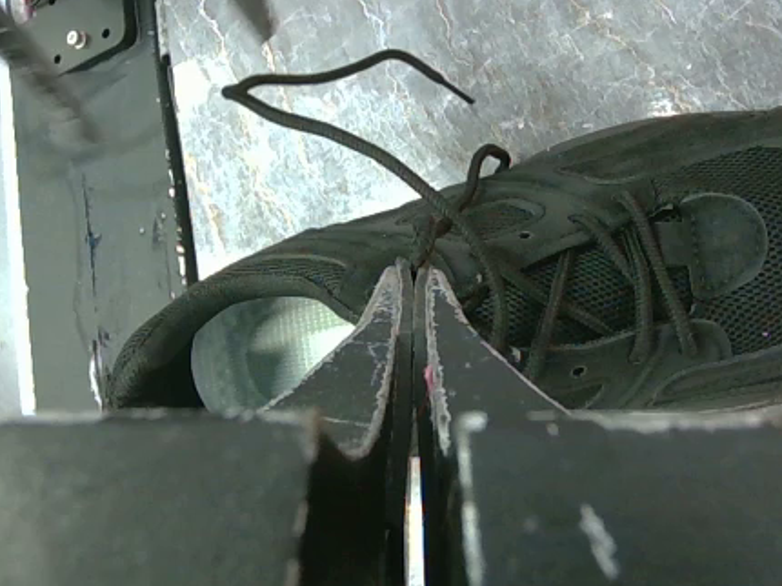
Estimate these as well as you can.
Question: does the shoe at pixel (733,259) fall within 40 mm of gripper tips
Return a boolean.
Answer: false

